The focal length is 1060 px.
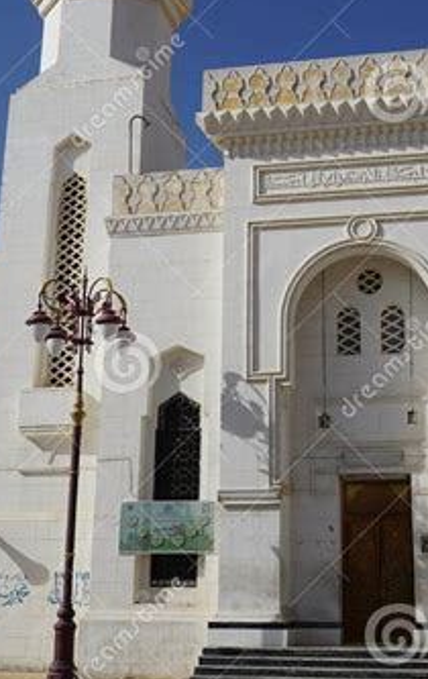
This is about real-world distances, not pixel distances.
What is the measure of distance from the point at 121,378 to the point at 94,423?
1127 mm

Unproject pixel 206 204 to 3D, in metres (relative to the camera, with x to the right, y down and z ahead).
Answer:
(-0.12, -2.30, 18.03)

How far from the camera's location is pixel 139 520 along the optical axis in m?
16.8

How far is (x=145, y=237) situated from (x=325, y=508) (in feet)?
17.8

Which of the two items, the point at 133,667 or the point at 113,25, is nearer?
the point at 133,667

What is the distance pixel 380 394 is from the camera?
16.8m

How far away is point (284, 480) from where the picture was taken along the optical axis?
53.4 feet

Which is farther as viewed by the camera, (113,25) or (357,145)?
(113,25)

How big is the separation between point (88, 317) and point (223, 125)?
3855 millimetres

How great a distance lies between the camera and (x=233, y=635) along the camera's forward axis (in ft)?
51.3

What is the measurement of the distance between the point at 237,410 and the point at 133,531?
2464 mm

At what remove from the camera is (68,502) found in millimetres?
17092

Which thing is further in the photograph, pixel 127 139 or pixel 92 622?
pixel 127 139

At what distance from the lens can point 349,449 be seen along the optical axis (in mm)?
16737

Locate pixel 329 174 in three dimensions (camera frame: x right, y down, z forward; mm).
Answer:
(1881, -2699, 17122)

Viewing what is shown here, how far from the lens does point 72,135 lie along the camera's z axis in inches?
793

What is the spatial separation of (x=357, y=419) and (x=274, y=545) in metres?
2.40

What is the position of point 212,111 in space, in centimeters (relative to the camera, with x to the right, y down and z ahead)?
(-2, -382, 1751)

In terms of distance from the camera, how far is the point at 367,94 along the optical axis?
16.9m

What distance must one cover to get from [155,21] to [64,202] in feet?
14.4

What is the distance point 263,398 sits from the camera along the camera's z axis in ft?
53.9
